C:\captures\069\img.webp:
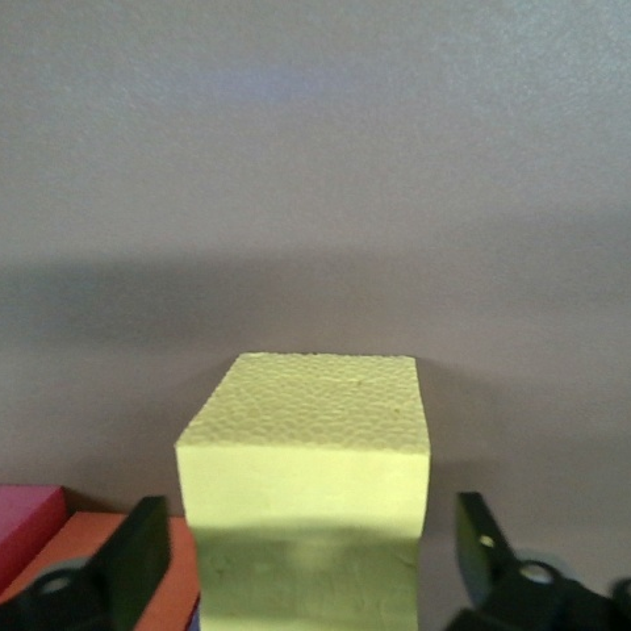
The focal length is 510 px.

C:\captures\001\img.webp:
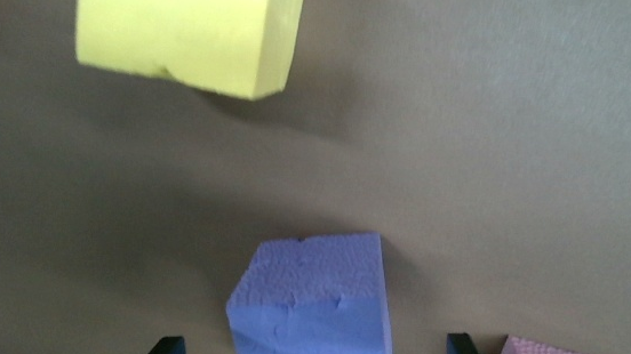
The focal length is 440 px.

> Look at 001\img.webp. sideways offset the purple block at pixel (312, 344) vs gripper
Left by 0.1 centimetres
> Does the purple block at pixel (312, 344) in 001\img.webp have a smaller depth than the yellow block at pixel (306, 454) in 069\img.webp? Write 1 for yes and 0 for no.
0
